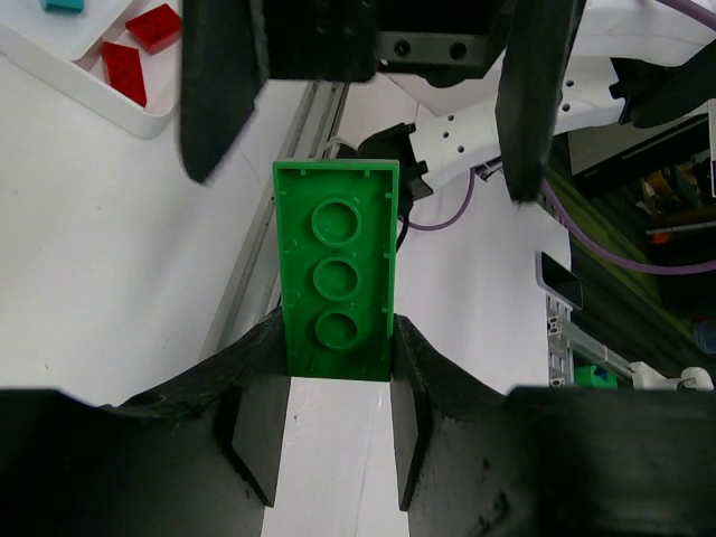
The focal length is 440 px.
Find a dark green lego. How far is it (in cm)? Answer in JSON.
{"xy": [337, 206], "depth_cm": 11.5}
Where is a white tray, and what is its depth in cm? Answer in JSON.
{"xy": [73, 53], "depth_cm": 41.6}
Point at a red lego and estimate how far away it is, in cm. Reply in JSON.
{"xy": [154, 28], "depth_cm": 47.1}
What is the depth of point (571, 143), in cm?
340.2
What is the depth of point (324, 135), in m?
0.632
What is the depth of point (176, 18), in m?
0.487
